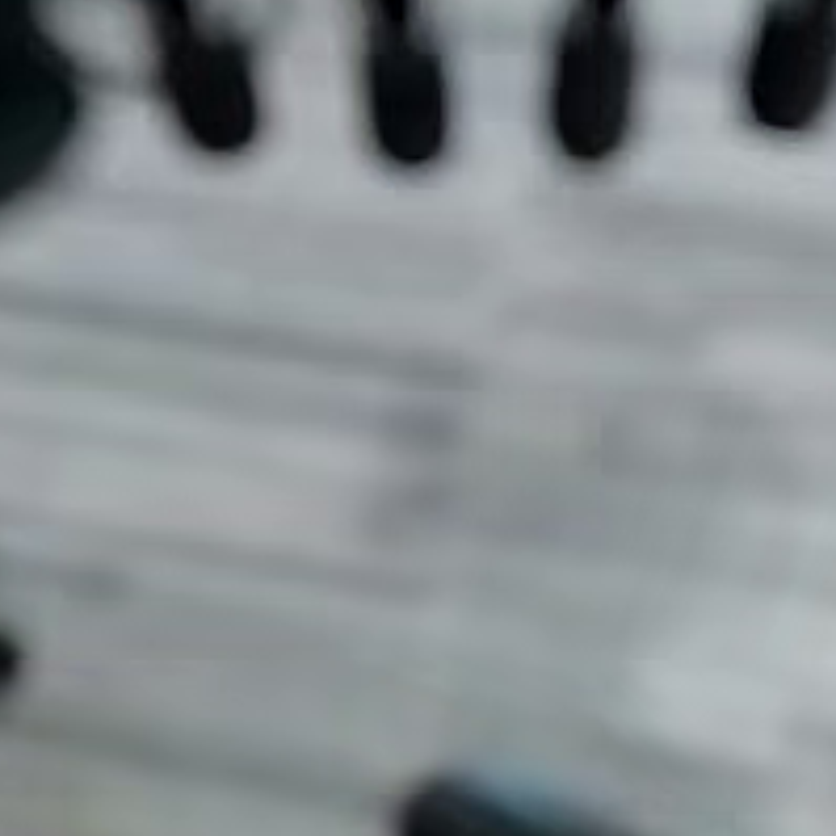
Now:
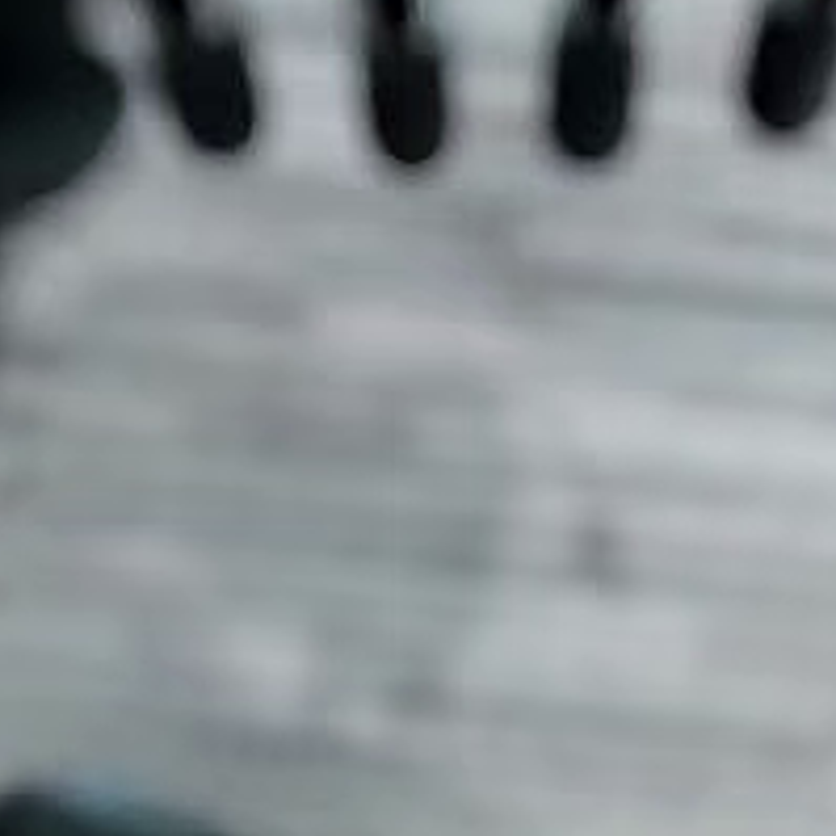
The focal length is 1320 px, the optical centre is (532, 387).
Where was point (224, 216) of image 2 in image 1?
[628, 243]
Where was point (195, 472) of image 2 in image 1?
[599, 490]
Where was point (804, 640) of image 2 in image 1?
out of view
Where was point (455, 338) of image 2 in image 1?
out of view
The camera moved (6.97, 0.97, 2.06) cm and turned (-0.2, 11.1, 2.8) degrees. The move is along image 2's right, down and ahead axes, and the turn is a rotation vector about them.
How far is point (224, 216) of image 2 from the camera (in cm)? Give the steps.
In image 1: (628, 243)
Lens distortion: small
Without the rotation = (628, 243) rotated by (0.2, -11.1, -2.8) degrees = (364, 239)
Disparity in x = 364 - 224 = 140 px
Pixels from centre = 364 - 532 = -168 px
Depth = (focal length * move right - pixels from centre * move ahead) / disparity = (1320 * 6.97 - (-168) * 2.06) / 140 = (9200.4 - (-346.08)) / 140 = 9546.48 / 140 = 68.2 cm
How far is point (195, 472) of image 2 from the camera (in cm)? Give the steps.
In image 1: (599, 490)
Lens distortion: small
Without the rotation = (599, 490) rotated by (0.2, -11.1, -2.8) degrees = (347, 489)
Disparity in x = 347 - 195 = 152 px
Pixels from centre = 347 - 532 = -185 px
Depth = (focal length * move right - pixels from centre * move ahead) / disparity = (1320 * 6.97 - (-185) * 2.06) / 152 = (9200.4 - (-381.1)) / 152 = 9581.5 / 152 = 63.0 cm
